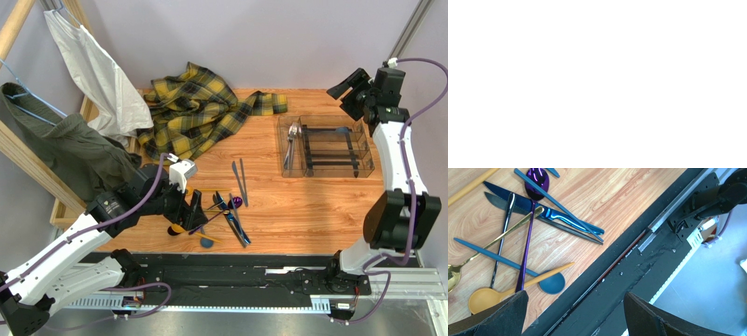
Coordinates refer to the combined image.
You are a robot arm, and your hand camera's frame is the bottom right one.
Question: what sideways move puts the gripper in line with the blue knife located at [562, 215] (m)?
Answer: 0.025 m to the left.

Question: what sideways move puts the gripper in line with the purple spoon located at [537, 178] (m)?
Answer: 0.063 m to the left.

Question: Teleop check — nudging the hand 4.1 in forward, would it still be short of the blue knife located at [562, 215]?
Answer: Yep.

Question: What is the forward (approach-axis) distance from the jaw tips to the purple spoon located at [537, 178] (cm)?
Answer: 22.2 cm.

